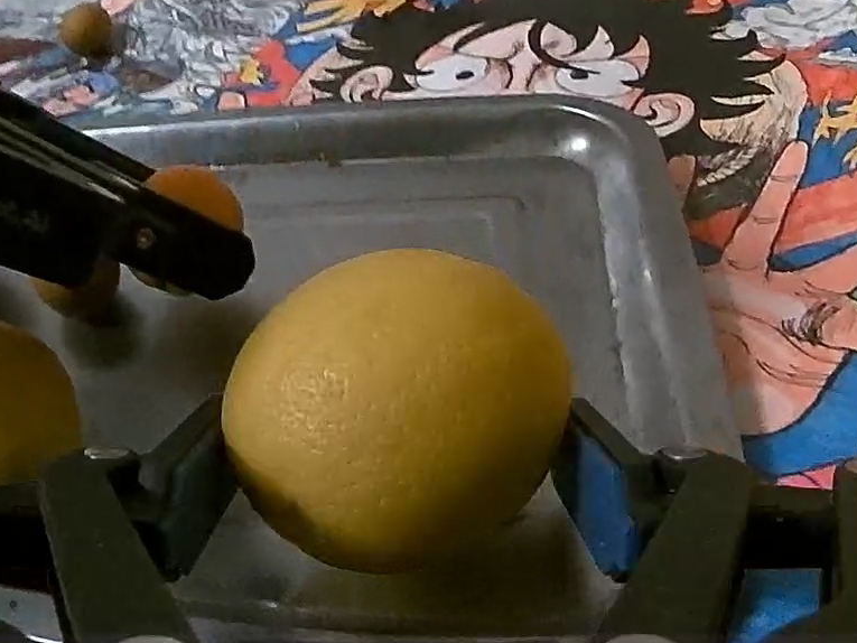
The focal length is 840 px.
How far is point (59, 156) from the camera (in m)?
0.159
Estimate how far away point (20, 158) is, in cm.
13.3
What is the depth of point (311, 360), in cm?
11.9
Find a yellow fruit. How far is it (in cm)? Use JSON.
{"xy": [397, 404], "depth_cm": 11.3}
